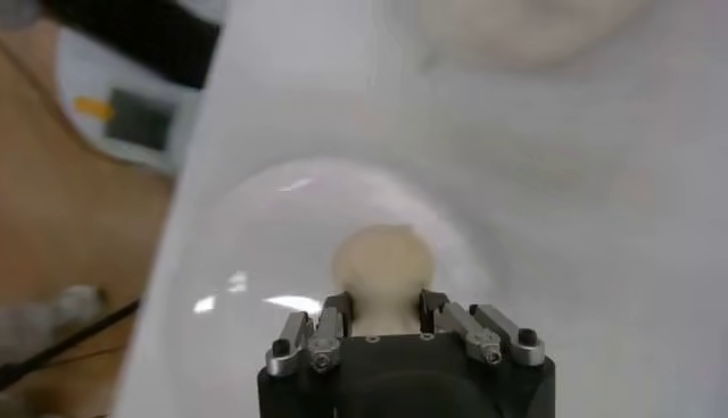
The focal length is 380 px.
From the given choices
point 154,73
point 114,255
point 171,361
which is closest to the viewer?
point 171,361

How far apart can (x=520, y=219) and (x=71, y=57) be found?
115.8cm

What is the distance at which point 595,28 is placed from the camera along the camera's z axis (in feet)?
1.287

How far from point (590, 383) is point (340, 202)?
0.305 meters

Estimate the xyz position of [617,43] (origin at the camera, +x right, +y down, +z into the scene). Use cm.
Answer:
(26.1, -17.8, 39.2)

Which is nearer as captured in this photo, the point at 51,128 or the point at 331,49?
the point at 331,49

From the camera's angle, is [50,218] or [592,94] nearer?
[592,94]

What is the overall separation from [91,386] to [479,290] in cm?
136.4

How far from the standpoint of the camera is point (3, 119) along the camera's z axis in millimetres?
1219

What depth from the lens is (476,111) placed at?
389mm

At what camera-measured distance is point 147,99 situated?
927 mm

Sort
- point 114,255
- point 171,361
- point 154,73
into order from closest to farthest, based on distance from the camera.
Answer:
1. point 171,361
2. point 154,73
3. point 114,255

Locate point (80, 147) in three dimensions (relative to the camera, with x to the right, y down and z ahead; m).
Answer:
(-0.931, -0.214, 1.207)

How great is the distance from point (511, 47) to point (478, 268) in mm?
233

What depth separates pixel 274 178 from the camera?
375mm

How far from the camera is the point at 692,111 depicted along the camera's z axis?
38.5 centimetres

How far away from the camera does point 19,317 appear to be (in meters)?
1.045

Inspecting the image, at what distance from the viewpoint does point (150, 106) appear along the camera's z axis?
927mm

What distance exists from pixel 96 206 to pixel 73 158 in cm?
17.4

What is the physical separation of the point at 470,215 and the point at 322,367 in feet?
0.899

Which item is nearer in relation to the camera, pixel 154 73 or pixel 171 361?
pixel 171 361

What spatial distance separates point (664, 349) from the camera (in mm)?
369

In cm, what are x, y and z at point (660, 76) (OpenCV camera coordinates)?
(30.3, -14.2, 38.8)
